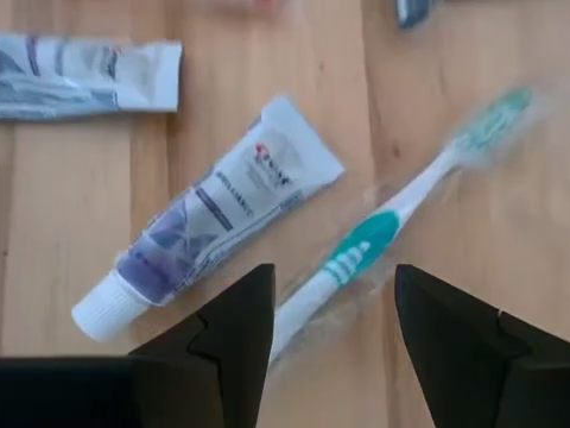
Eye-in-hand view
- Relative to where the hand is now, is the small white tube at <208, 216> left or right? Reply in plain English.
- To bring the tool in line with the small white tube at <208, 216>, nudge it left.
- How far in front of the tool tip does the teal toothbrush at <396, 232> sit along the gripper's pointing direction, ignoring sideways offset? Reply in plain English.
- The forward distance from the fingertips along the gripper's axis to the teal toothbrush at <396, 232> is 3.4 centimetres.
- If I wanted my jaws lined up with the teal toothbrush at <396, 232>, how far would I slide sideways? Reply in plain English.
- The side-to-side move that centers the gripper on the teal toothbrush at <396, 232> is 2.4 centimetres right.
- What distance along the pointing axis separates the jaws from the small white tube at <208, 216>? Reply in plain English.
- In the pointing direction, the distance still to close between the jaws and the small white tube at <208, 216> is 2.4 centimetres.
